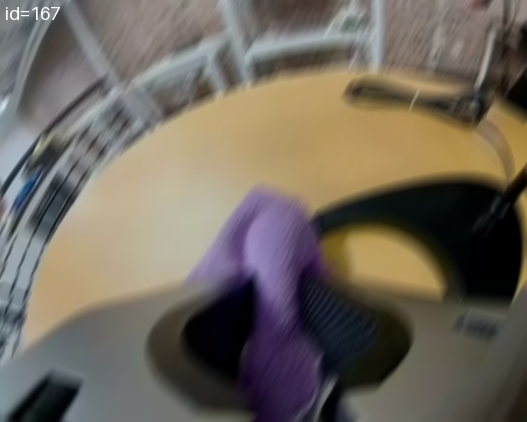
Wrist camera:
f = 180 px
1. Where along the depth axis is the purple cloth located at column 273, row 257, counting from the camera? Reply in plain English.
From where the picture was taken, the purple cloth located at column 273, row 257 is about 4.0 inches away.
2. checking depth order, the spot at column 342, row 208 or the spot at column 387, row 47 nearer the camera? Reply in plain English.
Of the spot at column 342, row 208 and the spot at column 387, row 47, the camera is closer to the spot at column 342, row 208.
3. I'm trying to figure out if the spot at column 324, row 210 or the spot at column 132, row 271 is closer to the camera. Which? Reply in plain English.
For the spot at column 324, row 210 versus the spot at column 132, row 271, closer to the camera is the spot at column 324, row 210.
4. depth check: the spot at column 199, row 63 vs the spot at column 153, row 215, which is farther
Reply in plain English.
Between the spot at column 199, row 63 and the spot at column 153, row 215, the more distant from the lens is the spot at column 199, row 63.
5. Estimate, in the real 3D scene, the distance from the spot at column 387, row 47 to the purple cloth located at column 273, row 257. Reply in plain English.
The real-world distance between the spot at column 387, row 47 and the purple cloth located at column 273, row 257 is approximately 82.7 inches.
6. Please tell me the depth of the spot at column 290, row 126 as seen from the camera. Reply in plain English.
Looking through the camera, the spot at column 290, row 126 is about 8.4 inches away.
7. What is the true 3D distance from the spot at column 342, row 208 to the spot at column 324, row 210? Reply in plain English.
The 3D distance between the spot at column 342, row 208 and the spot at column 324, row 210 comes to 0.5 inches.
